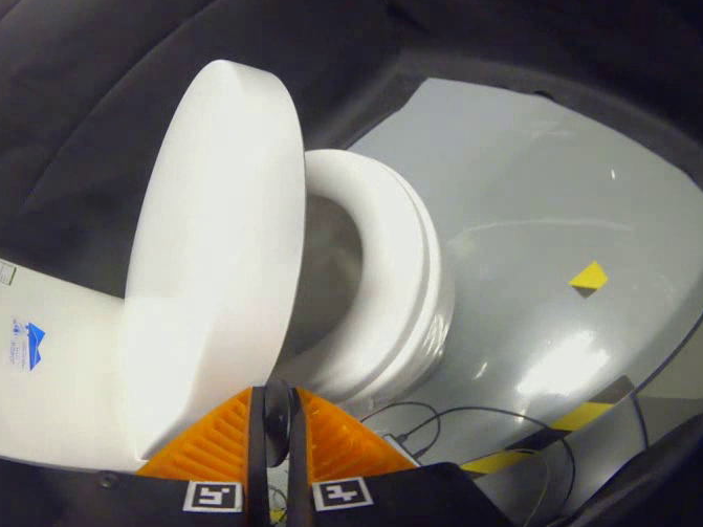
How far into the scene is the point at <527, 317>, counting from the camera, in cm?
~52.5 cm

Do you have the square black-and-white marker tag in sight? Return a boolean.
true

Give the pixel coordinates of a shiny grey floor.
<535, 196>

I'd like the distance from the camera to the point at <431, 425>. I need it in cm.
~51.6 cm

